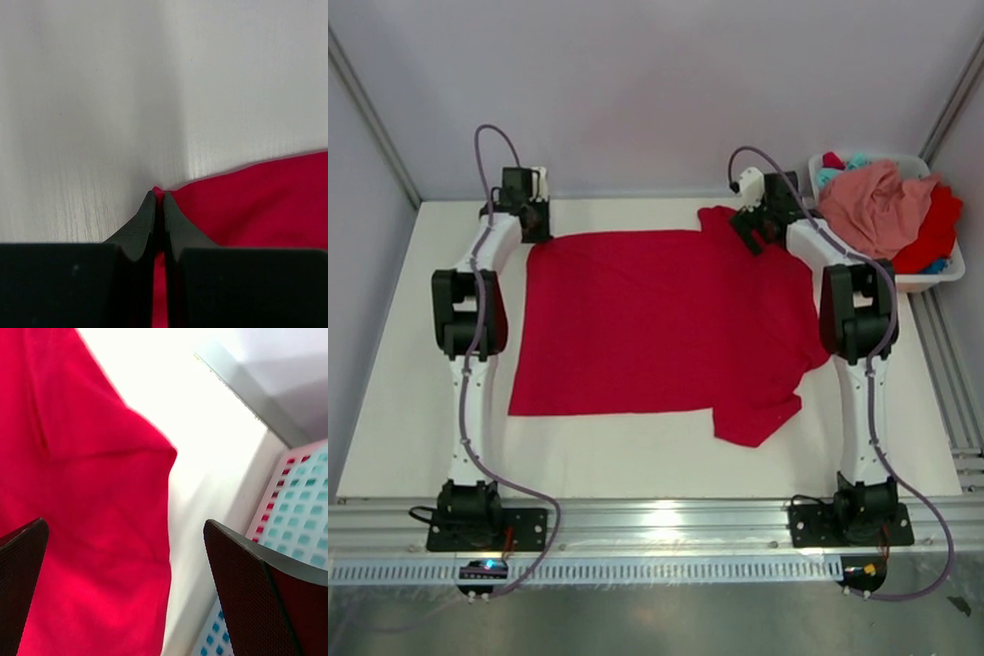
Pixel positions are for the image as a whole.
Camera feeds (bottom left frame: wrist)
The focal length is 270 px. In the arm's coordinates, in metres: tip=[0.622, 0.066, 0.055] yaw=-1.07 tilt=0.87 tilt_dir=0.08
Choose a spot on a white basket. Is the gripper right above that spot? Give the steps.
White basket: at (312, 512)
Going straight down, the gripper lands at: (106, 515)
Gap right in the image: about 0.119 m
Gap up in the image: about 0.003 m
Image right, in the arm's axes = (cos(yaw), sin(yaw)) = (cos(-1.07), sin(-1.07)) = (0.480, -0.877)
Image up, in the arm's axes = (-sin(yaw), cos(yaw)) = (0.877, 0.480)
Move = gap right * image right + gap up * image up = 0.119 * (0.480, -0.877) + 0.003 * (0.877, 0.480) = (0.060, -0.103) m
Target = tip + move = (0.622, 0.066) + (0.060, -0.103) = (0.682, -0.037) m
Distance to move = sqrt(0.060^2 + (-0.103)^2) = 0.119 m
Lined up (within 0.02 m)? 0.119 >= 0.02, so no
